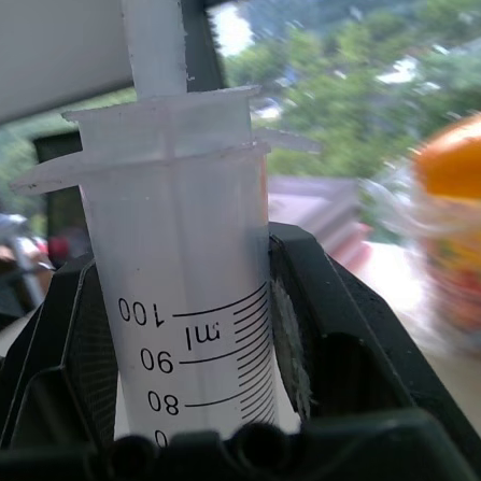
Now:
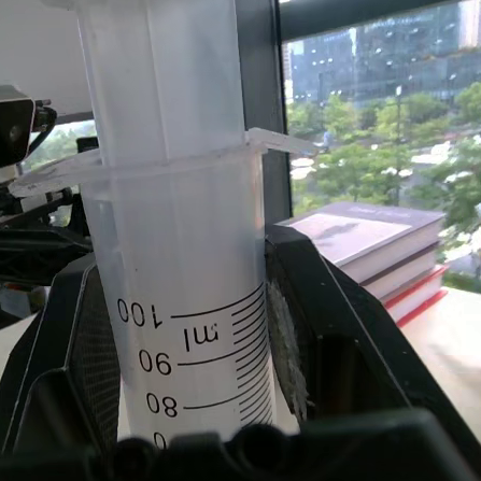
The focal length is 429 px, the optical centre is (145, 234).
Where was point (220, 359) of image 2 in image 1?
moved
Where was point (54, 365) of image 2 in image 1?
on the gripper
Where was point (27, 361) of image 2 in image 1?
on the gripper
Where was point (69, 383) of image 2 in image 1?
on the gripper
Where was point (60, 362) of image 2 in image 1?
on the gripper
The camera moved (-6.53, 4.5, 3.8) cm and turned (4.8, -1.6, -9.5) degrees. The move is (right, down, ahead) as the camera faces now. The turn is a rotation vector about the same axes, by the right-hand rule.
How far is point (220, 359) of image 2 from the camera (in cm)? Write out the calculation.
In image 1: it moved, so can't triangulate
Depth ≈ 8.3 cm
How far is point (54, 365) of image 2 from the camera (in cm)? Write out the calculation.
In image 1: it moves with the camera, so can't triangulate
Depth ≈ 6.4 cm
